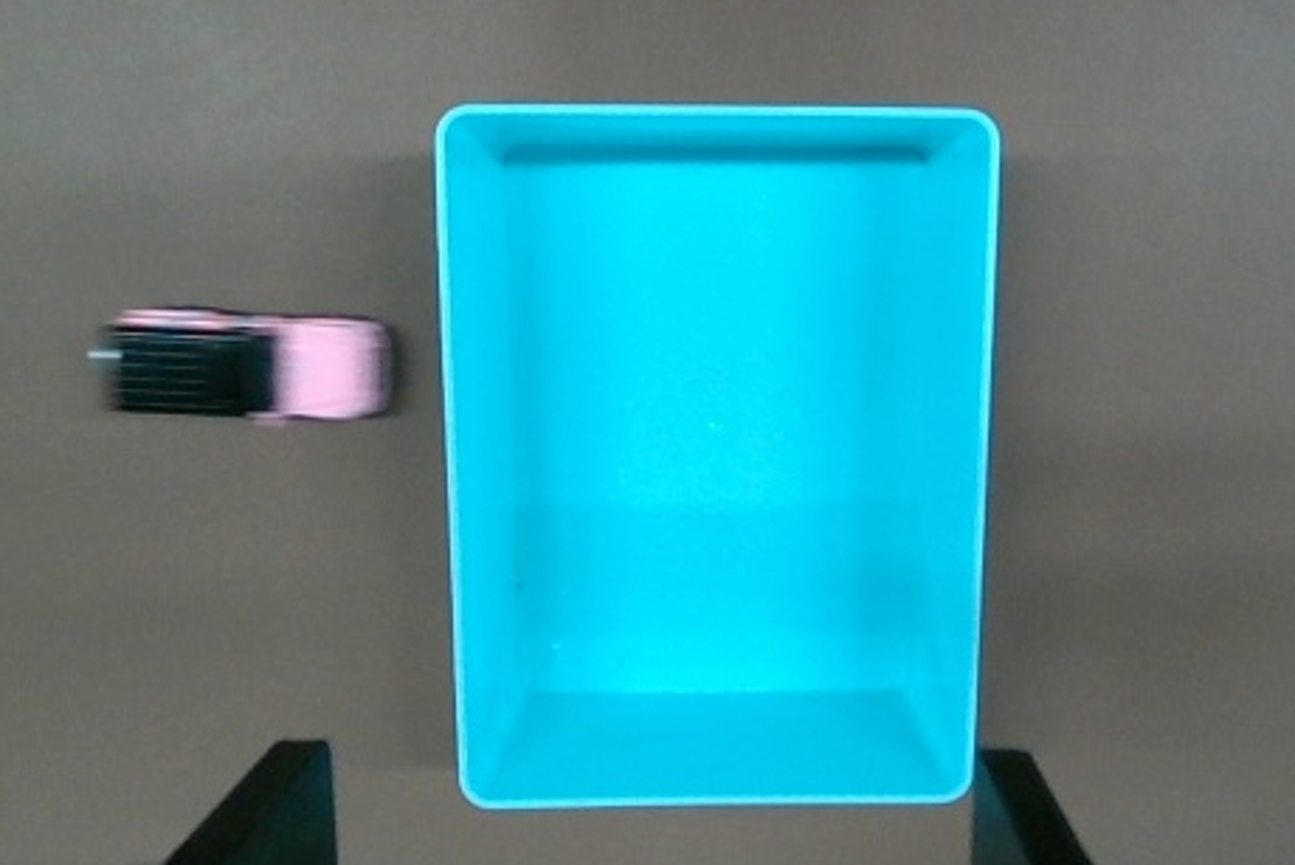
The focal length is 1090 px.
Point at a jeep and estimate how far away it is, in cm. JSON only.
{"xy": [254, 373], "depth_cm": 52.3}
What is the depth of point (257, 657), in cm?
59.4
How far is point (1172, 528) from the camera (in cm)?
59.7
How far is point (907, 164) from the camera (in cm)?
56.3
